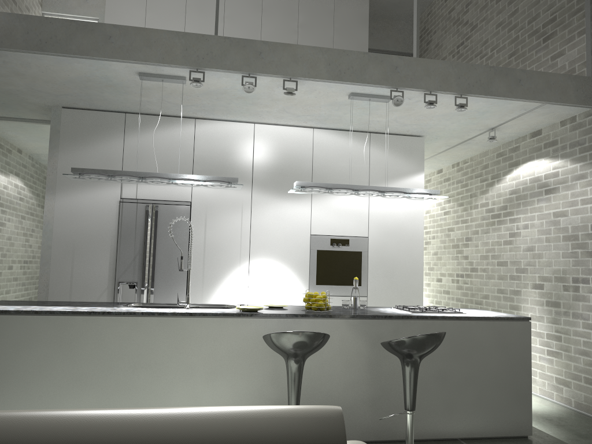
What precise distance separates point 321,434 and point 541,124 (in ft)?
15.7

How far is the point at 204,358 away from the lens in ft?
12.4

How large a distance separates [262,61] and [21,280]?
3853mm

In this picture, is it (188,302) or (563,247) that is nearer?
(188,302)

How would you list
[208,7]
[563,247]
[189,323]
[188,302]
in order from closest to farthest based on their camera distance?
[189,323] < [188,302] < [563,247] < [208,7]

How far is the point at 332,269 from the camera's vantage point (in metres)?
5.96

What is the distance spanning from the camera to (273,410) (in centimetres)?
225

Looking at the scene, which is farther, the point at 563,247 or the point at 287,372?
the point at 563,247

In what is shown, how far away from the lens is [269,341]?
3376 mm

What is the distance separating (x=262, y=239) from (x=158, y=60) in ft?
7.62

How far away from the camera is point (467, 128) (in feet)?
19.5

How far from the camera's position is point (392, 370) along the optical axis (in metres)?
4.04

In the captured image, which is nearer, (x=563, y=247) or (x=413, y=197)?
(x=413, y=197)

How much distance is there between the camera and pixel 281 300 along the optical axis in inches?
229

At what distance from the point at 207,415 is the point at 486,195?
5.68 meters

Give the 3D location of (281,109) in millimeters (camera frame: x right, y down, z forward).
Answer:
(-156, -1193, 5439)

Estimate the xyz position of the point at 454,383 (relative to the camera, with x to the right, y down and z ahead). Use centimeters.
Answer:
(127, 129, 412)

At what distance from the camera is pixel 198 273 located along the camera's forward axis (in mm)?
5681

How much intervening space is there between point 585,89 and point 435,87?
1586 mm

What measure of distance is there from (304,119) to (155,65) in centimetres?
196

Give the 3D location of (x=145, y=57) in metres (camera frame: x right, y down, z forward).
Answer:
(-1.26, -1.37, 4.28)

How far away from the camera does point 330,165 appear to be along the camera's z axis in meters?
6.06

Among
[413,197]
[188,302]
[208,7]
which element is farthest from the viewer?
[208,7]
